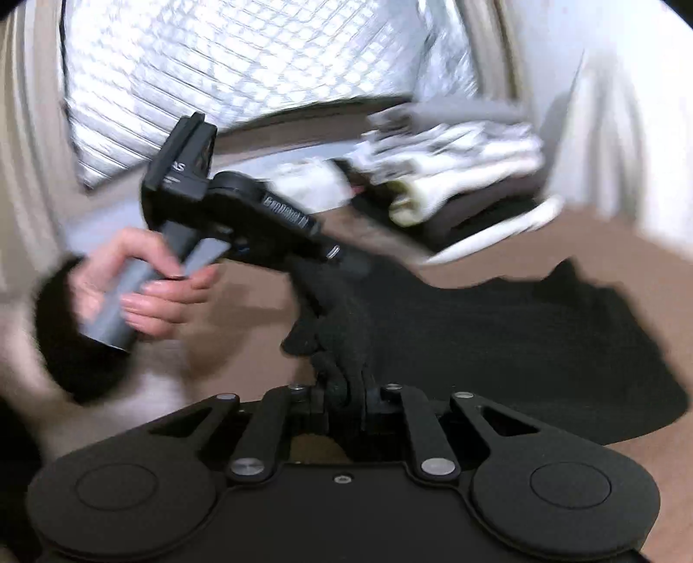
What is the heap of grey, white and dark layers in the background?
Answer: It is a stack of folded clothes or other fabric items.
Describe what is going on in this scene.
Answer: A hand on the left holds a grey and black gripper tool that is gripping a dark piece of fabric spread over a brown surface. The camera's own gripper, at the bottom of the view, is at the near edge of the same fabric. Behind it are a pile of folded cloth items and a shiny quilted covering.
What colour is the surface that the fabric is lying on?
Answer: Brown
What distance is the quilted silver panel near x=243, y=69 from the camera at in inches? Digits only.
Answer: 30.2
